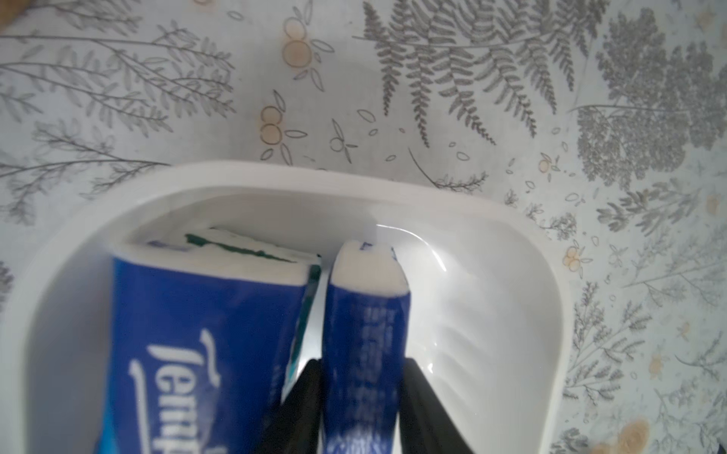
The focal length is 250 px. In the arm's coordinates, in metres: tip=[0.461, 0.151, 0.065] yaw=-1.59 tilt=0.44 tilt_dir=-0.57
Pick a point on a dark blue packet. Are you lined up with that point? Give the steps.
Dark blue packet: at (365, 314)
Spot straight below the gripper: (361, 371)
Error right in the picture: about -0.004 m
Error up in the picture: about 0.028 m
Picture right, in the arm's axes = (cos(yaw), sin(yaw)) = (cos(-1.59), sin(-1.59)) = (-0.019, -1.000)
Picture up, in the arm's axes = (-sin(yaw), cos(yaw)) = (1.000, -0.019)
Move = error right * picture right + error up * picture up = -0.004 * (-0.019, -1.000) + 0.028 * (1.000, -0.019) = (0.028, 0.003) m
Target = tip + move = (0.461, 0.151) + (0.028, 0.003) = (0.489, 0.154) m
Distance to move = sqrt(0.028^2 + 0.003^2) = 0.028 m
Lined up (within 0.02 m)? 0.028 >= 0.02, so no
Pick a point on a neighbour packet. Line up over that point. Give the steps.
Neighbour packet: at (205, 314)
Spot straight below the gripper: (361, 371)
Error right in the picture: about -0.046 m
Error up in the picture: about 0.032 m
Picture right, in the arm's axes = (cos(yaw), sin(yaw)) = (cos(-1.59), sin(-1.59)) = (-0.019, -1.000)
Picture up, in the arm's axes = (-sin(yaw), cos(yaw)) = (1.000, -0.019)
Move = error right * picture right + error up * picture up = -0.046 * (-0.019, -1.000) + 0.032 * (1.000, -0.019) = (0.033, 0.045) m
Target = tip + move = (0.461, 0.151) + (0.033, 0.045) = (0.494, 0.196) m
Distance to move = sqrt(0.033^2 + 0.045^2) = 0.056 m
Already lined up (within 0.02 m)? 0.056 >= 0.02, so no
